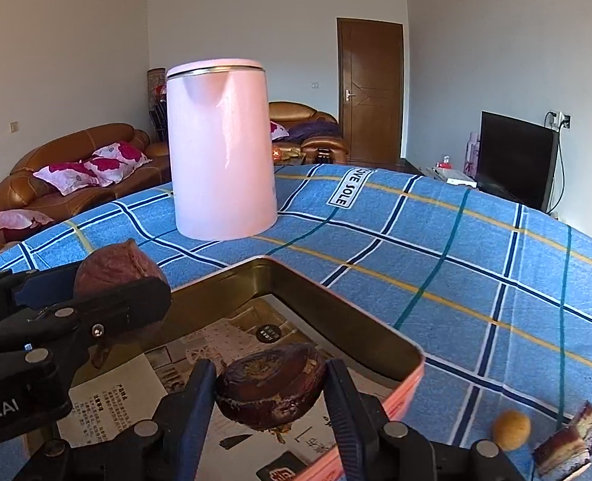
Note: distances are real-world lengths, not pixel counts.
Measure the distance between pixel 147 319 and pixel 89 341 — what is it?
0.029 meters

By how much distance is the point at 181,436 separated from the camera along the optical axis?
0.067 meters

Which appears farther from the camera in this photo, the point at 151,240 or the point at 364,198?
the point at 364,198

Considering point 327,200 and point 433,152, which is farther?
point 433,152

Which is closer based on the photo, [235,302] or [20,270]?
[235,302]

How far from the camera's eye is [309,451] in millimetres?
140

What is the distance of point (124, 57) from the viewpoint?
10.239 ft

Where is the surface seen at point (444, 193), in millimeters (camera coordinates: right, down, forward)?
(195, -66, 386)

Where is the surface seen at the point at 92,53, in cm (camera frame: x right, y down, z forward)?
(-215.2, -220.4, 257.9)

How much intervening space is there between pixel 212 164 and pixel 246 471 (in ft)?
0.997

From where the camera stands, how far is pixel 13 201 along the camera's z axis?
158.1 cm

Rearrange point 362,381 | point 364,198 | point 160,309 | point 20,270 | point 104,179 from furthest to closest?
point 104,179
point 364,198
point 20,270
point 362,381
point 160,309

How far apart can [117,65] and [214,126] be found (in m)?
3.970

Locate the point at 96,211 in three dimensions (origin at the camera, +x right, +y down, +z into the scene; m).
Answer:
(-0.280, -0.051, 0.390)

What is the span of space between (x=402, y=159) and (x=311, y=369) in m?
4.606

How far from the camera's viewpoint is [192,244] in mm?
365

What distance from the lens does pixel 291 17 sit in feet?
11.333

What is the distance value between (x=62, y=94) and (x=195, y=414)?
11.463ft

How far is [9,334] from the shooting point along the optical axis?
6.2 cm

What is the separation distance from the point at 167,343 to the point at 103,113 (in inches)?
148.16

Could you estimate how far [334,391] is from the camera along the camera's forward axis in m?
0.095

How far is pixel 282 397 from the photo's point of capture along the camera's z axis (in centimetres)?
9.3

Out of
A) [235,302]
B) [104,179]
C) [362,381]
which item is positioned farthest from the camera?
[104,179]
